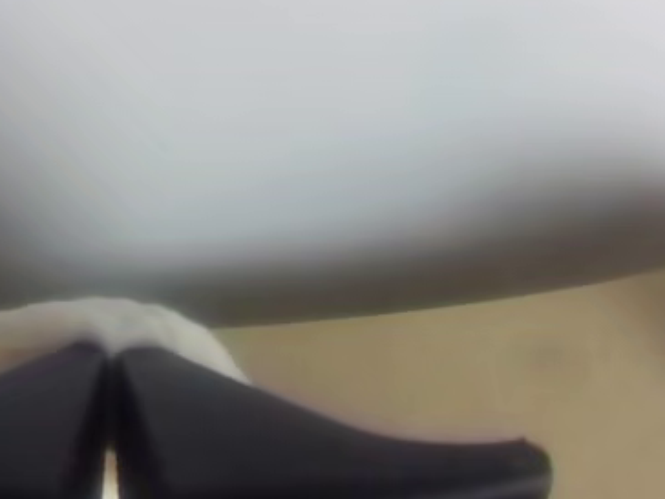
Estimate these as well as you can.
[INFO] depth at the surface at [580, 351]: 291 mm
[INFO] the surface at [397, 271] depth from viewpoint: 489 mm
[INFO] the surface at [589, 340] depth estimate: 294 mm
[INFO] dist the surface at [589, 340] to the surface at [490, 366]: 53 mm
